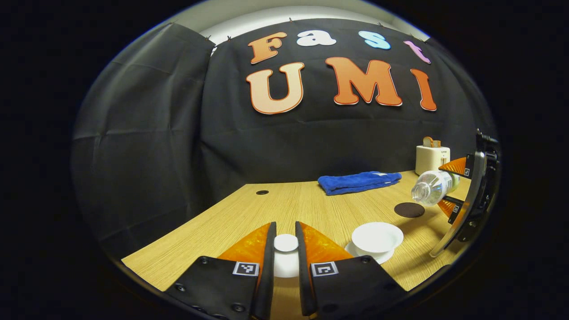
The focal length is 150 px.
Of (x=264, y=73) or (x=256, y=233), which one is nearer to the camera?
(x=256, y=233)

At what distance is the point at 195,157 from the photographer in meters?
0.641

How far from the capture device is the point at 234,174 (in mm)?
790

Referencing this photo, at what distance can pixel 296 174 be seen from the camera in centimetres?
72.5

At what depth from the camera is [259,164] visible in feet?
2.466

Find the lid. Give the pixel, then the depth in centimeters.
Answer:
(286, 243), 10.0 centimeters

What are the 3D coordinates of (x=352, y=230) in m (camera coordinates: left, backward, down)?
(-0.162, -0.275, 0.188)

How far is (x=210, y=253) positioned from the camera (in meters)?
0.199

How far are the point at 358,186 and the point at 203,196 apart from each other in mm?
747

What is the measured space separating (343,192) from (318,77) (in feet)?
2.035

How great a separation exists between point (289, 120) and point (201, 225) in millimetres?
616

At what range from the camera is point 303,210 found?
16.67 inches

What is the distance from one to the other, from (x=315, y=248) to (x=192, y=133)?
754 mm

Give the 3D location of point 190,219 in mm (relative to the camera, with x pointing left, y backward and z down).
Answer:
(421, -486, 300)

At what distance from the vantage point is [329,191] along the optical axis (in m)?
0.517

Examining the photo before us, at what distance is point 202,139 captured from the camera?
0.753 metres

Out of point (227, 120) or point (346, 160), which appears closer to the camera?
point (346, 160)
